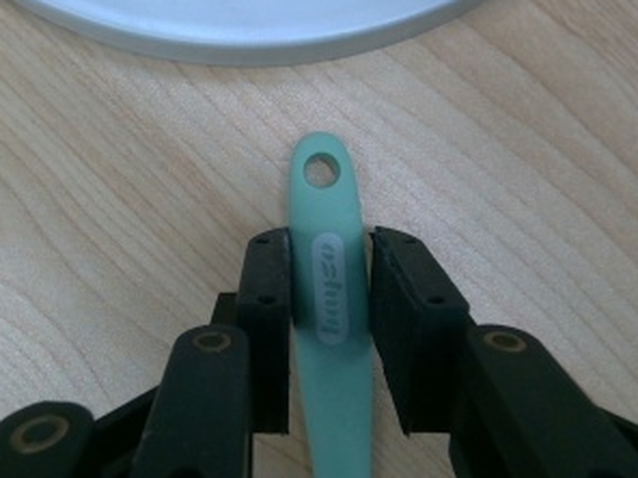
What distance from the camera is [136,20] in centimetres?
9.6

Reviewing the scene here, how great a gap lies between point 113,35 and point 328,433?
96 millimetres

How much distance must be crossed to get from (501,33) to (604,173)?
41 millimetres

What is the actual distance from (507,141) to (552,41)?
0.025m

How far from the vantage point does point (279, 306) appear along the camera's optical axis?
7.1 centimetres

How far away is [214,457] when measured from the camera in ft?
0.161

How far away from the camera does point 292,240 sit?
0.092 m

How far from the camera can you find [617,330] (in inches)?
4.58

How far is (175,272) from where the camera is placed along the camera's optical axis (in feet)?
0.359

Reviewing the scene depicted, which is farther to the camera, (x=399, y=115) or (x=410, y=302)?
(x=399, y=115)

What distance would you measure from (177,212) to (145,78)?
0.105ft

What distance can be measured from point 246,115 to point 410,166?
4.0 centimetres

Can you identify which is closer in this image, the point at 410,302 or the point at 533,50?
the point at 410,302

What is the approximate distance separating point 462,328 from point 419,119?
0.056 meters

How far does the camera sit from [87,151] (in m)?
0.107

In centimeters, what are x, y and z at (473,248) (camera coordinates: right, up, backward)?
(3.6, -0.2, -11.4)

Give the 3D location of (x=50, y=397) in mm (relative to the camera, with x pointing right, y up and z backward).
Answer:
(-65, -38, -109)

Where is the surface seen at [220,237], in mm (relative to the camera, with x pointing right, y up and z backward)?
(-23, 0, -110)

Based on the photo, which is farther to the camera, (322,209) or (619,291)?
(619,291)

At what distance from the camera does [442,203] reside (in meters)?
0.112

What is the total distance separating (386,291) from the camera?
3.33 inches
